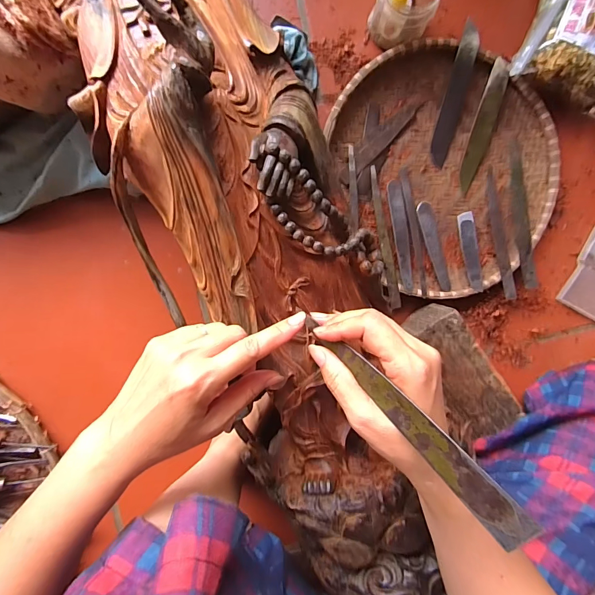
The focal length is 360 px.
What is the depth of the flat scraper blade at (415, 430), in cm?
22.6
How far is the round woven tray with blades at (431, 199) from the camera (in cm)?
50.1
